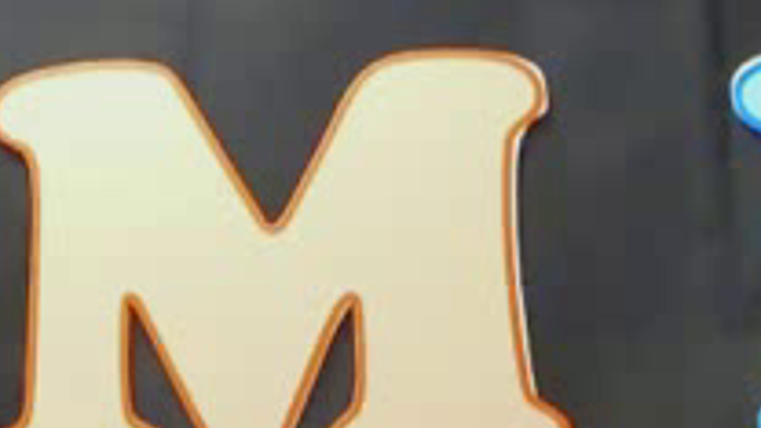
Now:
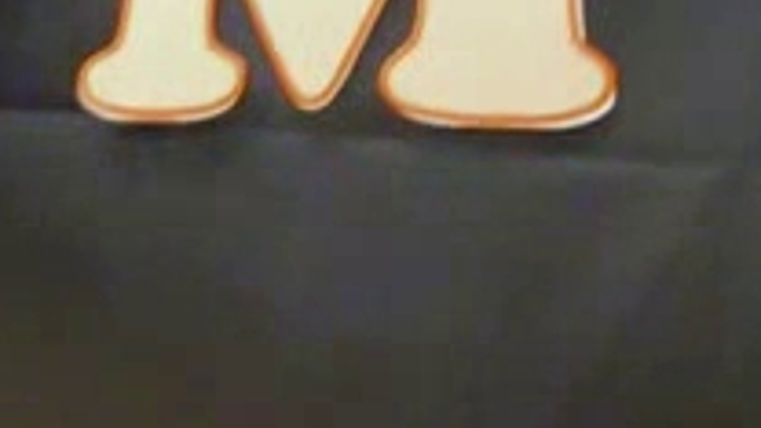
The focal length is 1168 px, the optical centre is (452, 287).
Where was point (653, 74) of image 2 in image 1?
[608, 424]
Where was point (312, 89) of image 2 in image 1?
out of view
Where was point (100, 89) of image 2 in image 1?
out of view
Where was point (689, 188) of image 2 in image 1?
out of view
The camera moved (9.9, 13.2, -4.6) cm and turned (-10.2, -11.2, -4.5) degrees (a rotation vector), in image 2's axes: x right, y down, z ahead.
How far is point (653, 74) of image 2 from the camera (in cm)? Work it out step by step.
Same point in image 1: (608, 424)
Lens distortion: too large to triangulate
Estimated depth ≈ 71.2 cm
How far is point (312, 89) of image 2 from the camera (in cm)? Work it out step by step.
Same point in image 1: out of view, so can't triangulate
Estimated depth ≈ 74.7 cm
